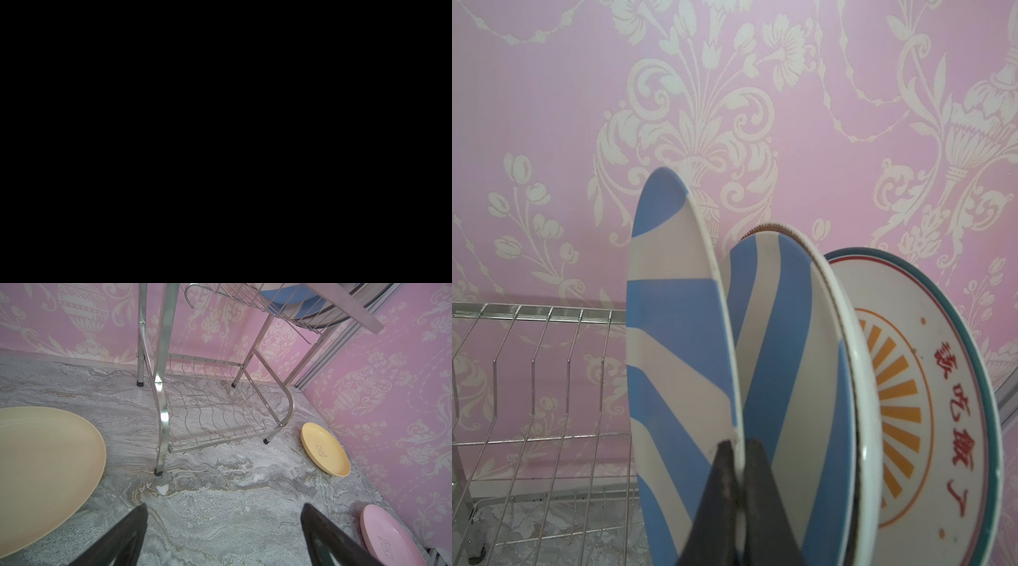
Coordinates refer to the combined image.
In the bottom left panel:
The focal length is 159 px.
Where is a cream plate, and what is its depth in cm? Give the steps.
Position in the image: (44, 463)
Opposite edges: (53, 408), (53, 530)
Size in the image = 530 − 408 = 122 px
Actual size ≈ 18.1 cm
Distance = focal length × actual size ÷ size in the image = 159 × 18.1 ÷ 122 = 23.6 cm
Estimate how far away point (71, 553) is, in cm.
20.5
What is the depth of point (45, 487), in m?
0.226
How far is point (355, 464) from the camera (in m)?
0.628
